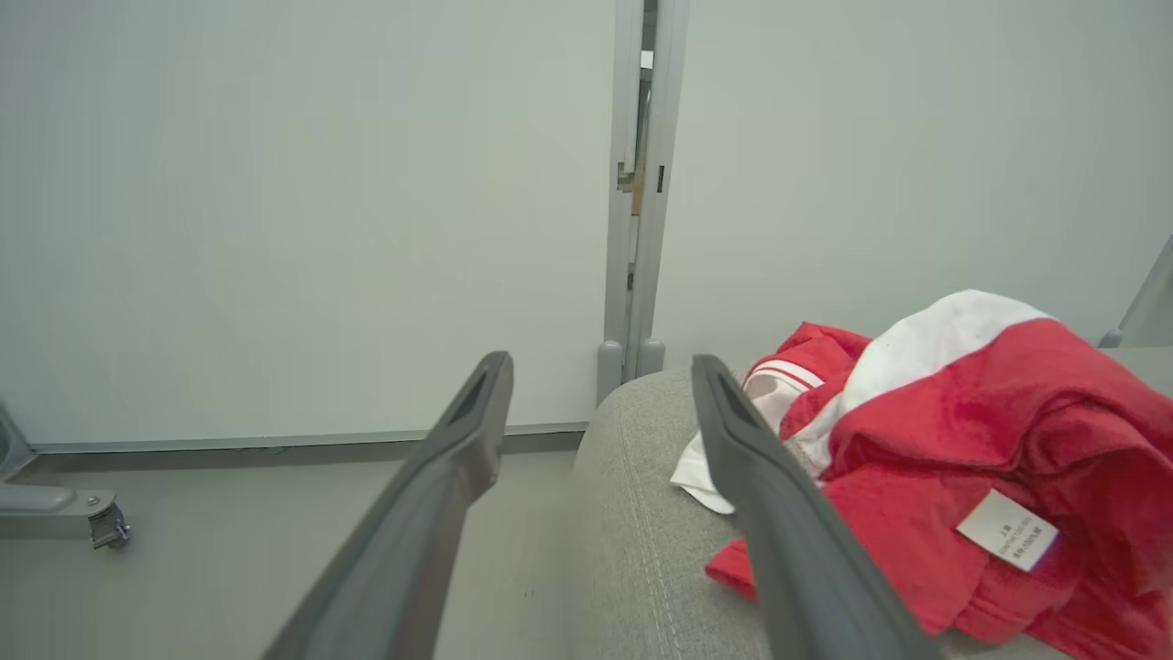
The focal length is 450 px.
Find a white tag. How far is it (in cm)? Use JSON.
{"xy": [1008, 530], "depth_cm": 18.7}
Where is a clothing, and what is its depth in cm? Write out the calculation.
Location: (961, 439)
Opposite edges: (957, 293), (957, 629)
Apparent span = 629 - 293 = 336 px
Actual span: about 15.8 cm
Distance = focal length * actual span / apparent span = 450 * 15.8 / 336 = 21.2 cm
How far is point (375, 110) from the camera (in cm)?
53.4
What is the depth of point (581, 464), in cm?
42.4
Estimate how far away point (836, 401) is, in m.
0.217
